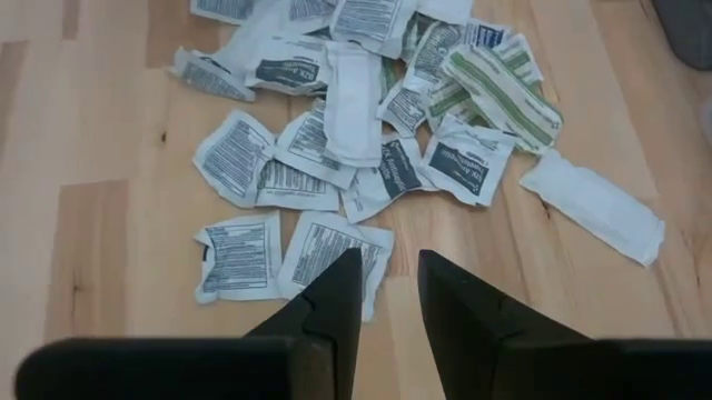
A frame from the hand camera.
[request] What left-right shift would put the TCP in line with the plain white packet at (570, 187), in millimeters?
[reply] 115 millimeters to the right
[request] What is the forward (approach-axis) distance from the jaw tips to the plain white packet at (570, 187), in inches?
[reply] 4.2 inches
